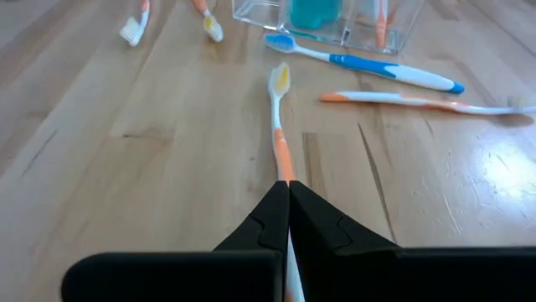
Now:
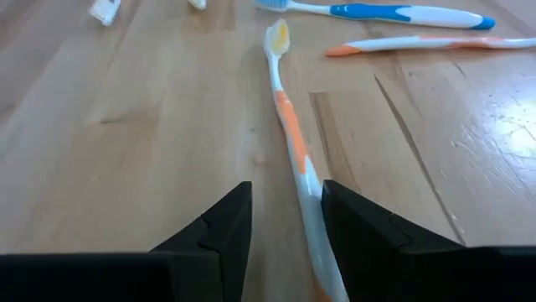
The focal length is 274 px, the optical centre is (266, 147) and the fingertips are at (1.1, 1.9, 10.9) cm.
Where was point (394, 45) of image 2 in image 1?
[378, 99]
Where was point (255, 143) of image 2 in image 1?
[252, 171]
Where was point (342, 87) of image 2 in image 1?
[329, 131]
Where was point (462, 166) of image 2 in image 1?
[416, 212]
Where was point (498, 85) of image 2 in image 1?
[457, 145]
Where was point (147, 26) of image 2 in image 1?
[169, 50]
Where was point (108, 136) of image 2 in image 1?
[129, 150]
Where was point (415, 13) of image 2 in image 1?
[400, 72]
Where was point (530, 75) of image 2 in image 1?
[483, 139]
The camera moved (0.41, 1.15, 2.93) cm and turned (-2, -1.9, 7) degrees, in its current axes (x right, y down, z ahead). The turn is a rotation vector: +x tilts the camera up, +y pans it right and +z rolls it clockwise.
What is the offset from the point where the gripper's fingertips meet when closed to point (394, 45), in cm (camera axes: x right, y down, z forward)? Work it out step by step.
In image 1: (378, 99)
Lens distortion: small
With the camera's turn undone = (378, 99) rotated by (2, 1.9, -7) degrees = (382, 74)
Parallax in y = 74 - 45 = 29 px
Pixels from centre = 74 - 147 = -73 px
Depth = (focal length * move down - pixels from centre * move ahead) / parallax = (274 * 1.15 - (-73) * 2.93) / 29 = (315.1 - (-213.89)) / 29 = 528.99 / 29 = 18.2 cm
Right of the camera ≈ 8.6 cm
Down from the camera ≈ -6.9 cm
From the fingertips = (right, down, depth) - fingertips = (8.6, -6.9, 18.2) - (1.1, 1.9, 10.9) = (7.5, -8.8, 7.3) cm
Between the fingers? no
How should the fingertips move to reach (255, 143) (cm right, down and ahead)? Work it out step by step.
In image 1: (252, 171)
Lens distortion: small
With the camera's turn undone = (252, 171) rotated by (2, 1.9, -7) degrees = (264, 162)
Parallax in y = 162 - 143 = 19 px
Pixels from centre = 162 - 147 = 15 px
Depth = (focal length * move down - pixels from centre * move ahead) / parallax = (274 * 1.15 - 15 * 2.93) / 19 = (315.1 - 43.95) / 19 = 271.15 / 19 = 14.3 cm
Right of the camera = (x - centre x) * depth / focal length = (255 - 266) * 14.3 / 274 = -0.6 cm
Down from the camera = (y - centre y) * depth / focal length = (143 - 147) * 14.3 / 274 = -0.2 cm
From the fingertips = (right, down, depth) - fingertips = (-0.6, -0.2, 14.3) - (1.1, 1.9, 10.9) = (-1.7, -2.1, 3.4) cm
Between the fingers? no
